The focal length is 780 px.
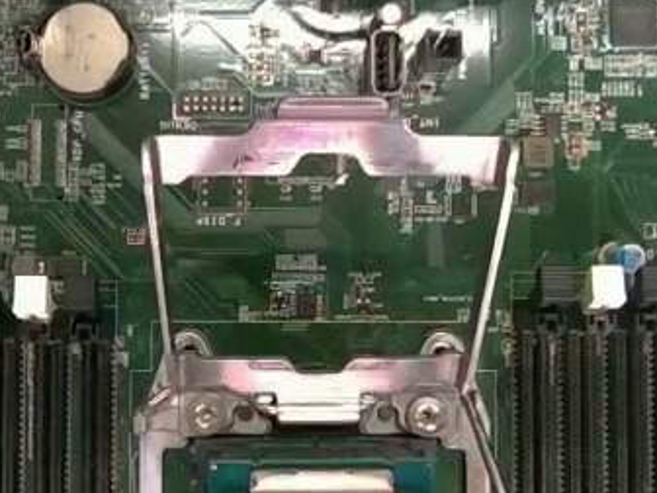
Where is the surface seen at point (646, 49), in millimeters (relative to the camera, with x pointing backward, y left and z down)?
(-179, -71, -44)

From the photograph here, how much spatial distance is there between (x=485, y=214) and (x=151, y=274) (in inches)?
2.94

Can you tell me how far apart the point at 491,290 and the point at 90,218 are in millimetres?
90

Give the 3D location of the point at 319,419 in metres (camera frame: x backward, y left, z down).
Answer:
(-0.165, 0.002, 0.037)

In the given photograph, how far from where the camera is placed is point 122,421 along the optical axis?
16.5 cm

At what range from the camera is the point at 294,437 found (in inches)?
6.42

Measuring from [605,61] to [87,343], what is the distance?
0.13m

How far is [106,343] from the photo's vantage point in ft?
0.54

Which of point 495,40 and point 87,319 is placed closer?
point 87,319

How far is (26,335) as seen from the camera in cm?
15.8

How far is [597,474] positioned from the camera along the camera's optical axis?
0.557 feet

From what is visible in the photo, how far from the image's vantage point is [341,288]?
171 mm

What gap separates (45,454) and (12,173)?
0.06 m

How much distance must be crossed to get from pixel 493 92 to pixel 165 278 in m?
0.08

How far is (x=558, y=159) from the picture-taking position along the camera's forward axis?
0.18 metres

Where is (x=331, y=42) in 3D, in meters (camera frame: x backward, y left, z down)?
(-0.174, -0.001, -0.046)

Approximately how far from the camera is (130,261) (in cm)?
16.8

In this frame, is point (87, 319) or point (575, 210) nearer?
point (87, 319)

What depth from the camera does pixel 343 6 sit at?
0.17 m
